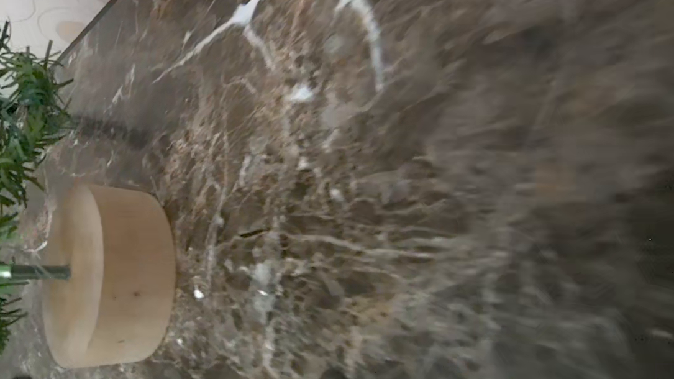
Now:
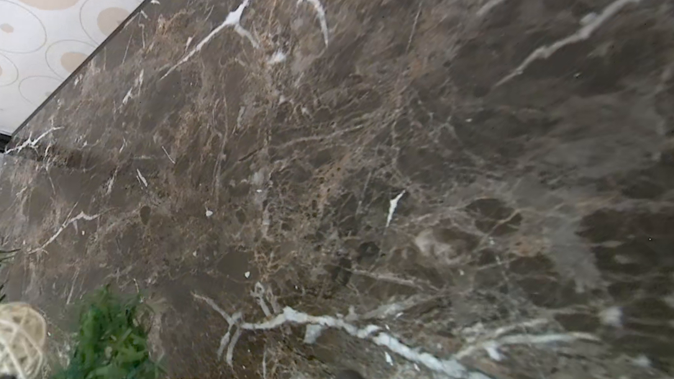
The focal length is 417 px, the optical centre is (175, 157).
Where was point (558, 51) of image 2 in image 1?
out of view
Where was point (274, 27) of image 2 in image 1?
[298, 43]
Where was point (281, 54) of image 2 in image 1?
[307, 89]
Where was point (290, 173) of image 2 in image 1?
[307, 286]
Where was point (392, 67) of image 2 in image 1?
[496, 168]
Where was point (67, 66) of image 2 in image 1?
[64, 36]
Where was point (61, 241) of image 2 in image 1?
hidden
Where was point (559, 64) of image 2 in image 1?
out of view
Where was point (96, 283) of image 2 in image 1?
hidden
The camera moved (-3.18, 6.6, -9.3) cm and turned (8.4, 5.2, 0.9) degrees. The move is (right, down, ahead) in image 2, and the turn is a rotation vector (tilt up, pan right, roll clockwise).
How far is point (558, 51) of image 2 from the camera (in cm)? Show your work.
In image 1: out of view, so can't triangulate
Depth by eye ≈ 17.1 cm
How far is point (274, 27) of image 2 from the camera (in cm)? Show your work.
In image 1: (298, 43)
Lens distortion: small, but non-square pixels can throw off triangulation
Depth by eye ≈ 30.2 cm
